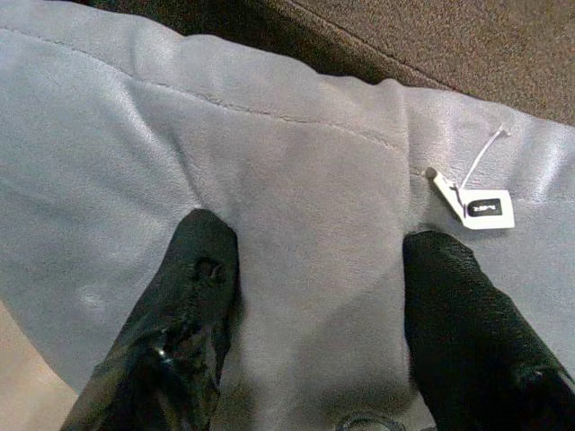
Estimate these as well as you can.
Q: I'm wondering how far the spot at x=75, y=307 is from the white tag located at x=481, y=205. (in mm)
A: 116 mm.
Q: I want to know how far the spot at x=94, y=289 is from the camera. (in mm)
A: 103 mm.
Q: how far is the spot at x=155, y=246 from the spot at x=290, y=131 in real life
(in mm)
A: 48 mm.
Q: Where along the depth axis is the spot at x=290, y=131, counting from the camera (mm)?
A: 88 mm.
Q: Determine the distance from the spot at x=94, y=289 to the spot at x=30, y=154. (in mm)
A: 41 mm.
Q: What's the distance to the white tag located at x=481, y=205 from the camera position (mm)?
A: 96 mm.
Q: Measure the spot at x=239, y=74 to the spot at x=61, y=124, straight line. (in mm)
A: 50 mm.
